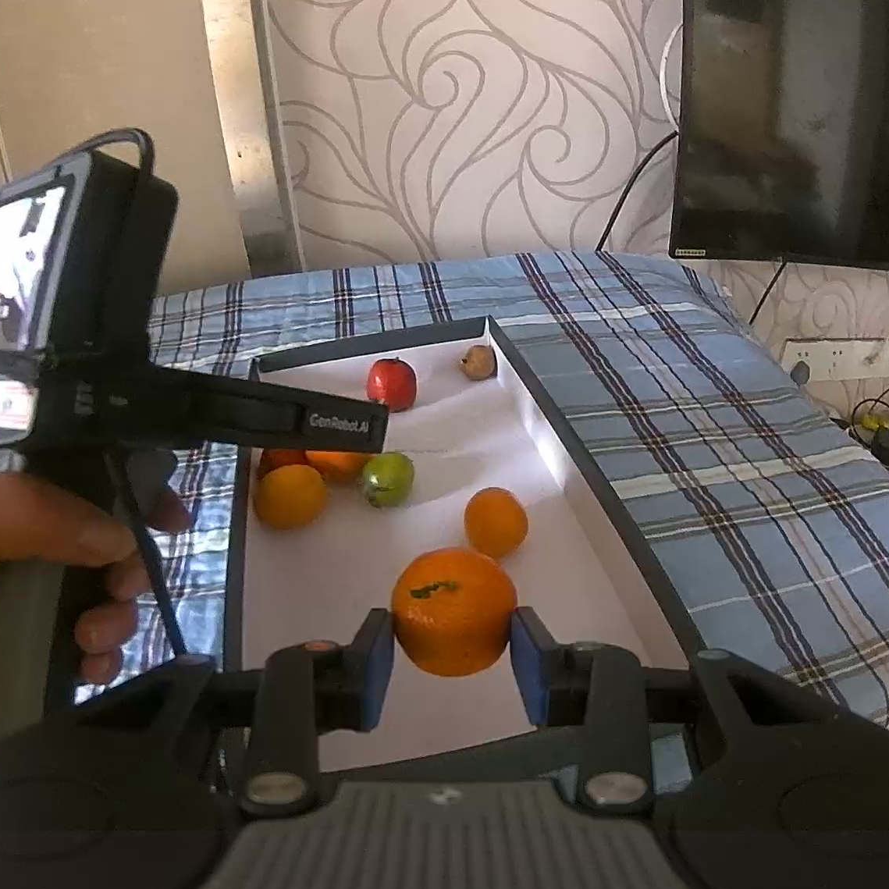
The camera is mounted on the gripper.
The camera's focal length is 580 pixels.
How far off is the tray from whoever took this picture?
10.8 inches

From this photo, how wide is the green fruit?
1.1 inches

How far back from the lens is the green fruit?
11.9 inches

